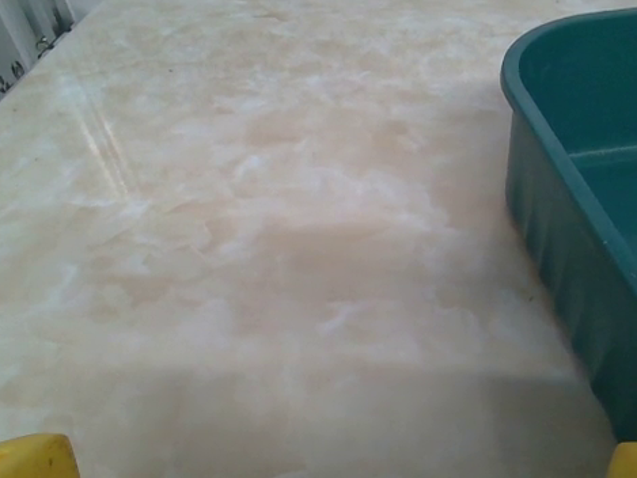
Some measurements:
What's the spatial distance between the surface at 567,46 and the surface at 40,200 (centimeters)?

24.6 cm.

The surface at 408,382 and the surface at 592,200: distance (centimeters)?

8.2 cm.

Say the depth of the surface at 624,171. In centimeters, please.

23.5 cm.

ok so the surface at 40,200 and the surface at 515,79, which one is further away from the camera in this shot

The surface at 40,200.

Estimate the distance between the camera and the surface at 408,382. In centimeters, please.

17.6 cm.

